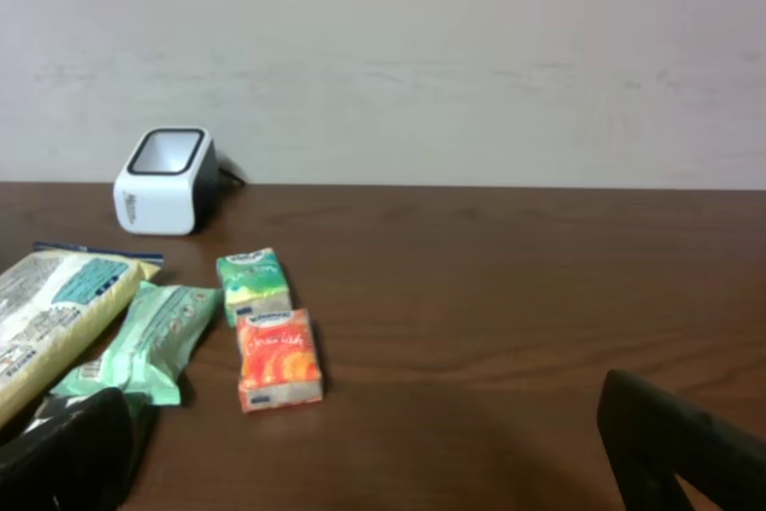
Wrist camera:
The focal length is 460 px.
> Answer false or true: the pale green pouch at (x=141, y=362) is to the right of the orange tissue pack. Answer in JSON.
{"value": "false"}
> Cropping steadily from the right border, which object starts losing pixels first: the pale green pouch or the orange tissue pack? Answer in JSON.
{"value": "the orange tissue pack"}
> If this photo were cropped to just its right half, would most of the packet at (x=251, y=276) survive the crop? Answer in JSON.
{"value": "no"}
